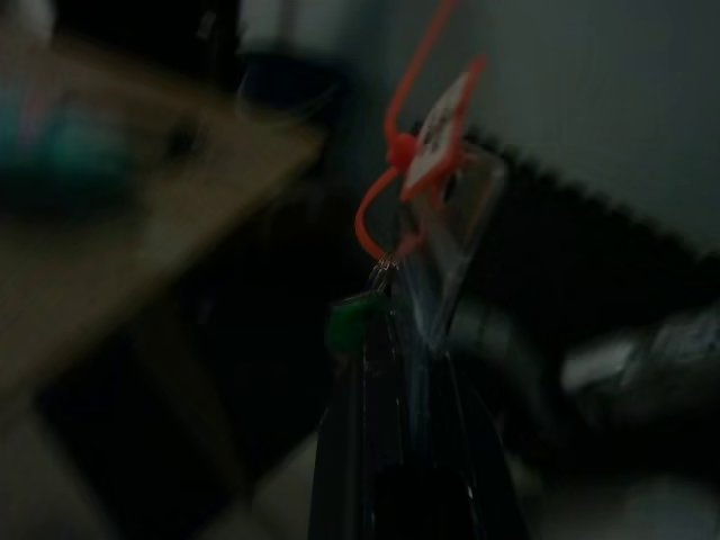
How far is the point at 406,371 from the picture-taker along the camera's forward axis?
7.9 centimetres

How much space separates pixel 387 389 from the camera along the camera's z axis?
7.6 centimetres

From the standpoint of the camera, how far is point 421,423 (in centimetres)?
7.2

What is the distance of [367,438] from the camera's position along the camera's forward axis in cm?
6.9

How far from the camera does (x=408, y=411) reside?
74 millimetres

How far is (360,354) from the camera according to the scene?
8.1 cm

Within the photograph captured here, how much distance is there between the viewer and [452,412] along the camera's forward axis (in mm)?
74

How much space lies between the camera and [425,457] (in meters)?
0.069

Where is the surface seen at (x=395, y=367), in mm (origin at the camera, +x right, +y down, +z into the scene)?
(6, 17, 80)

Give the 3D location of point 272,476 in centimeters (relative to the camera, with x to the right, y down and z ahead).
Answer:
(-17.7, 41.7, 91.0)

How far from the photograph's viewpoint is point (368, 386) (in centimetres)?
7.6
